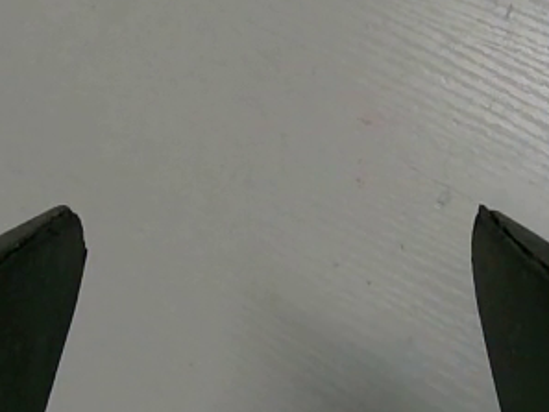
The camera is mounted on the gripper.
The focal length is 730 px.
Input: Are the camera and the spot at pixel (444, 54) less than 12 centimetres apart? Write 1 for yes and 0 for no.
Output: 0
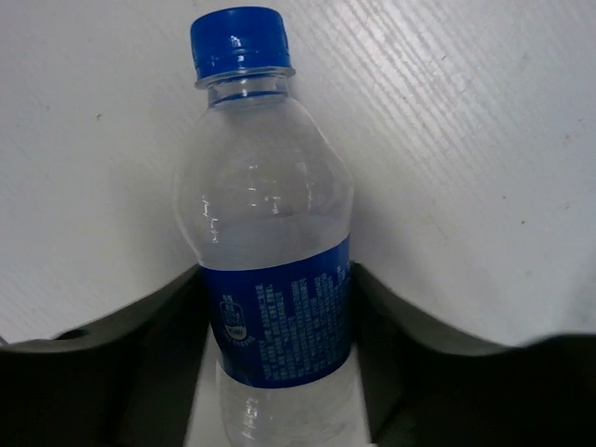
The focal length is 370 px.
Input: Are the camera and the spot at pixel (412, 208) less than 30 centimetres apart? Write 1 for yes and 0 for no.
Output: 1
